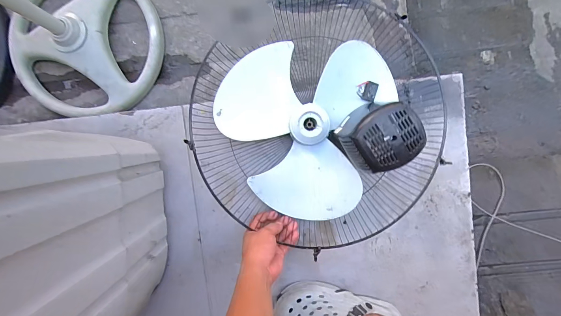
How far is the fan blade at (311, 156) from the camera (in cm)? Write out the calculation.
Opposite edges: (214, 99), (399, 99)
True span ≈ 38.0 cm
Apparent span = 399 - 214 = 185 px
Focal length ≈ 280 px
Depth = focal length × true span / apparent span = 280 × 38.0 / 185 = 57.5 cm
